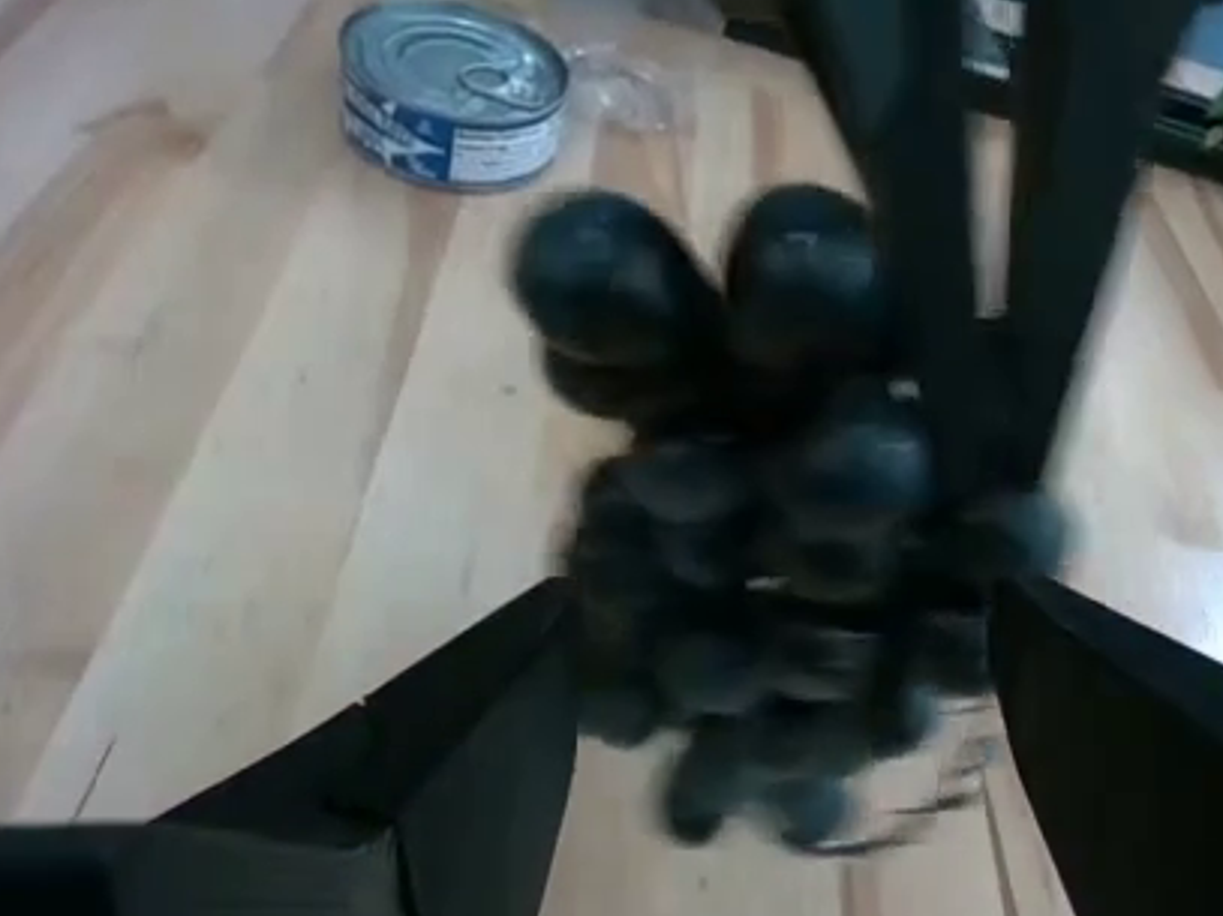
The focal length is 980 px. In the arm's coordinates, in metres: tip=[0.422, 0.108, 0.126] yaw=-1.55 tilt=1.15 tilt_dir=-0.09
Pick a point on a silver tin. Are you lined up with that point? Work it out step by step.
Silver tin: pixel (452, 73)
Where the gripper would land if lowered vertically: (811, 624)
Error right in the image ≈ -0.089 m
Error up in the image ≈ 0.291 m
Image right, in the arm's axes = (cos(yaw), sin(yaw)) = (cos(-1.55), sin(-1.55)) = (0.021, -1.000)
Image up, in the arm's axes = (-sin(yaw), cos(yaw)) = (1.000, 0.021)
Move = error right × image right + error up × image up = -0.089 × (0.021, -1.000) + 0.291 × (1.000, 0.021) = (0.289, 0.095) m
Goal = tip + move = (0.422, 0.108) + (0.289, 0.095) = (0.711, 0.203) m
Length of the move = √(0.289² + 0.095²) = 0.304 m
Lined up (within 0.02 m)? 0.304 ≥ 0.02, so no
